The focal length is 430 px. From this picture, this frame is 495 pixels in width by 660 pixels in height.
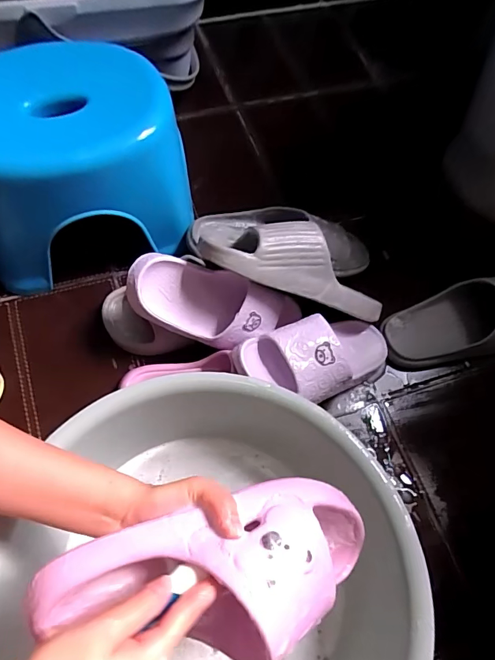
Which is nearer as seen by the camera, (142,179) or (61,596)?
(61,596)

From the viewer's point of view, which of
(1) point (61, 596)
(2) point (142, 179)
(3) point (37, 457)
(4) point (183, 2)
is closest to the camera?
(1) point (61, 596)

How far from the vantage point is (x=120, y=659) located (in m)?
0.22

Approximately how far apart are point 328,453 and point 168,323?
0.25m

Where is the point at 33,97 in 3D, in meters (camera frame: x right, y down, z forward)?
(-0.264, -0.282, 0.540)

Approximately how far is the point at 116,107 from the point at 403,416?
1.786ft

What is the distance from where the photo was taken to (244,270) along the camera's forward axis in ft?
1.66

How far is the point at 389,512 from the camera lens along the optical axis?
15.56 inches

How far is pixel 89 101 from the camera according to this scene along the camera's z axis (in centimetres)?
54.2

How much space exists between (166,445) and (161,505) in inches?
8.59

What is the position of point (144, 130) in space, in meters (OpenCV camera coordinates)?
(-0.124, -0.235, 0.528)

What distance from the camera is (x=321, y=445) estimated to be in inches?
20.15

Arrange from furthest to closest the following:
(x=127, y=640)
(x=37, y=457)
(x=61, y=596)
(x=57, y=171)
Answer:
(x=57, y=171) → (x=37, y=457) → (x=61, y=596) → (x=127, y=640)

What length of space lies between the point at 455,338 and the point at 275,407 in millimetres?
291

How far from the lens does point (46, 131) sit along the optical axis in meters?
0.52

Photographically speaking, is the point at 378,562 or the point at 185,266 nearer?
the point at 378,562

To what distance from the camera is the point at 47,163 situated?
0.49 meters

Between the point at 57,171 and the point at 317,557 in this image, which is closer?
the point at 317,557

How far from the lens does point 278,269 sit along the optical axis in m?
0.52

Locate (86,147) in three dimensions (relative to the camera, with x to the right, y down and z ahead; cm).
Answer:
(-18.4, -20.5, 49.7)

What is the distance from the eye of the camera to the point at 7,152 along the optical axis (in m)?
0.49

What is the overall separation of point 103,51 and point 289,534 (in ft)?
2.01

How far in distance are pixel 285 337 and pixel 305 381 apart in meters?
0.06
